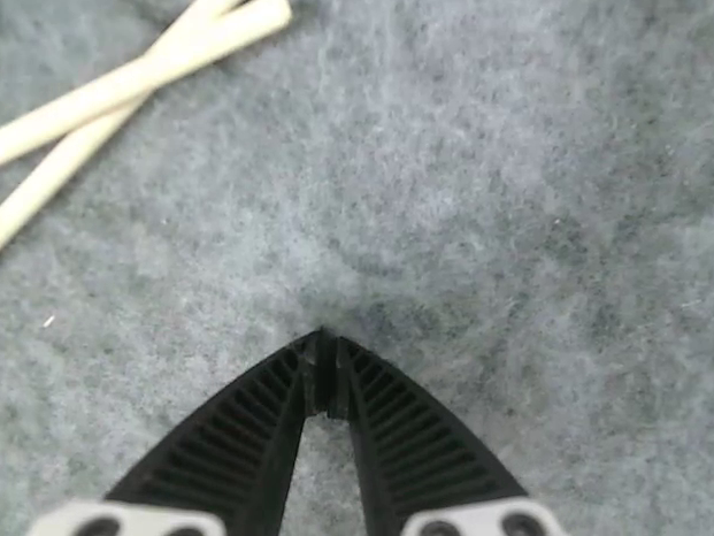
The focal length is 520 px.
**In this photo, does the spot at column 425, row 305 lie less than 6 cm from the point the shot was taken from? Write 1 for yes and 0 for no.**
0

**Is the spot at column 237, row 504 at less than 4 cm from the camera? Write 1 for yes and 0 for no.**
0

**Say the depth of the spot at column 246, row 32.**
10.2 cm

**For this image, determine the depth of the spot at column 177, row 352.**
11.8 cm

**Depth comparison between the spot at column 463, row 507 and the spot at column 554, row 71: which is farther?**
the spot at column 554, row 71

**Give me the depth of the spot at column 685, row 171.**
11.5 cm

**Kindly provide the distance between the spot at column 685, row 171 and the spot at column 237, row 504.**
11.3 cm

